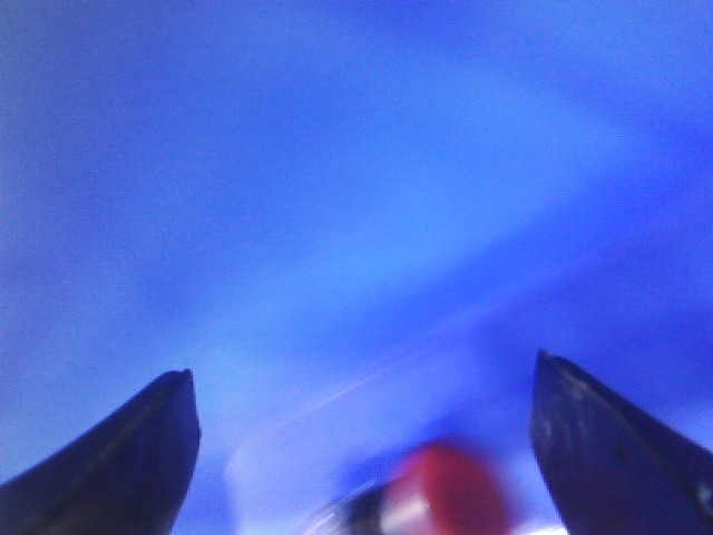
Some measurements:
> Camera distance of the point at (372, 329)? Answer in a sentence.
I'd estimate 17.8 cm.
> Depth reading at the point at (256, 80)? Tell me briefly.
About 9.2 cm.
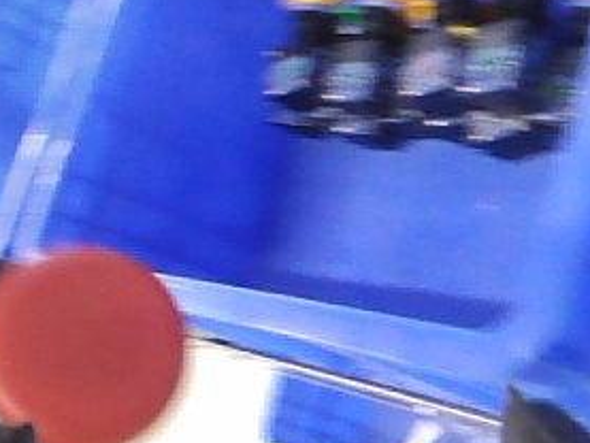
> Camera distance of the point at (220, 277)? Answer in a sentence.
I'd estimate 70.5 cm.
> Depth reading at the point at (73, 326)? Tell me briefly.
About 18.5 cm.
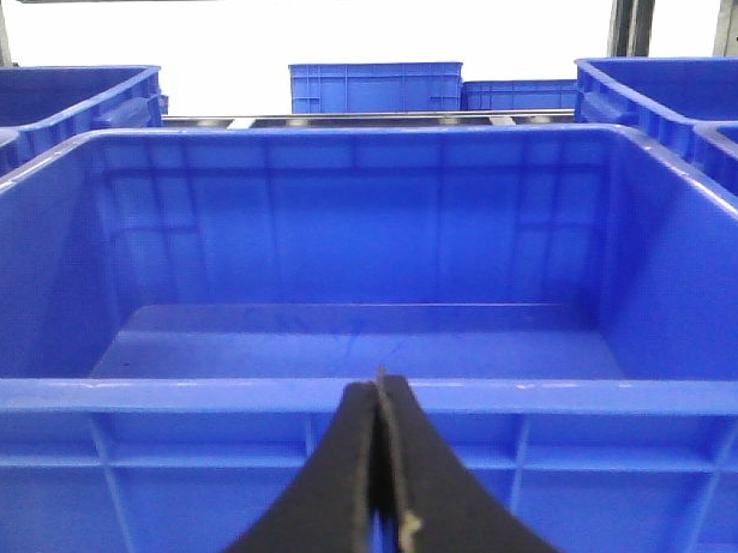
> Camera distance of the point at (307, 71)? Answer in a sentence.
I'd estimate 148.4 cm.
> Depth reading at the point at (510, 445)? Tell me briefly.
About 19.6 cm.
